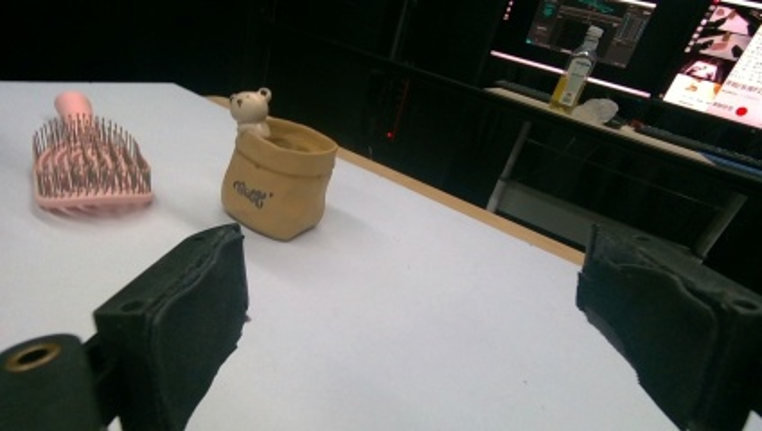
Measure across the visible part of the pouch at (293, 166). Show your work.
Physical size ≈ 7.8 cm
Opposite edges: (231, 161), (333, 170)
Apparent size = √((333 - 231)² + (170 - 161)²) = 102 px
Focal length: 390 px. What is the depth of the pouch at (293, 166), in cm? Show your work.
Distance from the camera = focal length · physical size / apparent size = 390 · 7.8 / 102 = 29.8 cm
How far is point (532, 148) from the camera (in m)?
1.633
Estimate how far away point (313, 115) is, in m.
1.659
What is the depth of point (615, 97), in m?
1.435
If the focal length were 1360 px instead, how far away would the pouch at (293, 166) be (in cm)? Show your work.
Distance from the camera = focal length · physical size / apparent size = 1360 · 7.8 / 102 = 104.0 cm
